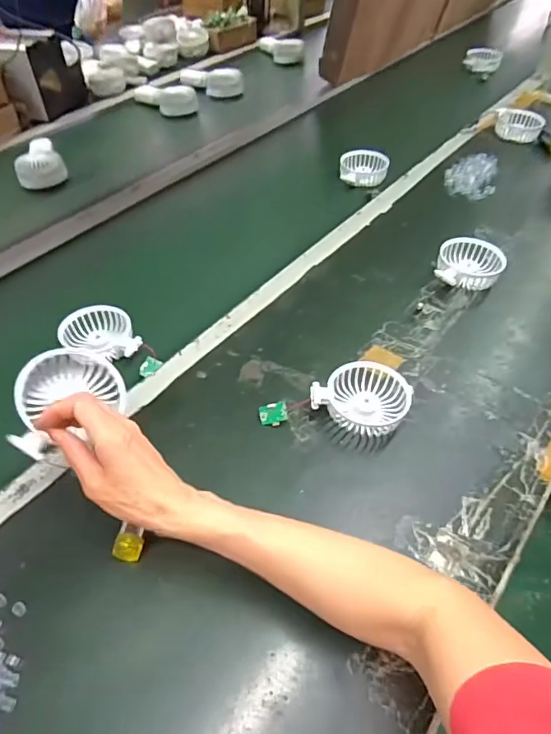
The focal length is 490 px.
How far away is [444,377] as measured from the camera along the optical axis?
59.6cm

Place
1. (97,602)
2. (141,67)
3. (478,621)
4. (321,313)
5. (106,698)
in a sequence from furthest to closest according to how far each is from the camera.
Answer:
(141,67), (321,313), (97,602), (106,698), (478,621)

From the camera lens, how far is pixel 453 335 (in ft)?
2.126

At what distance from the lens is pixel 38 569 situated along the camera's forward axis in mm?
415

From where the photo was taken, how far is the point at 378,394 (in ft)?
1.804

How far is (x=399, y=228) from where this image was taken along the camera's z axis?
821 mm

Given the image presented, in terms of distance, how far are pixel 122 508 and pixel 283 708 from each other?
196mm

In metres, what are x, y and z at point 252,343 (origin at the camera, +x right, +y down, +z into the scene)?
(-0.029, -0.026, 0.622)

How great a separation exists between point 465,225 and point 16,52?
0.942 meters

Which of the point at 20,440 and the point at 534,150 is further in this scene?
the point at 534,150

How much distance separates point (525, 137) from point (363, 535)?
0.936 meters

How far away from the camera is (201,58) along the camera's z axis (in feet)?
4.717

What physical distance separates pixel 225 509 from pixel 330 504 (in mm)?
134

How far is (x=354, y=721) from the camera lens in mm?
345

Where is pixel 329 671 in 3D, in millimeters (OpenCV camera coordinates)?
(43, 244, 368)

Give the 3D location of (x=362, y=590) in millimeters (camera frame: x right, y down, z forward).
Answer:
(61, 159, 331)

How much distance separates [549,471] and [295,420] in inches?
10.69

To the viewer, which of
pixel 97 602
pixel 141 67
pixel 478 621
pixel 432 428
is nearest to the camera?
pixel 478 621

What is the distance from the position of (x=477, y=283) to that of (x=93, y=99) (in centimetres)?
106.5

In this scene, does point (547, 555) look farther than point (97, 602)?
Yes

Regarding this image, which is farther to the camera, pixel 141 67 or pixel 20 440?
pixel 141 67

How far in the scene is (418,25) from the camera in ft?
4.506

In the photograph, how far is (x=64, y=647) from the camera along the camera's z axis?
0.375m
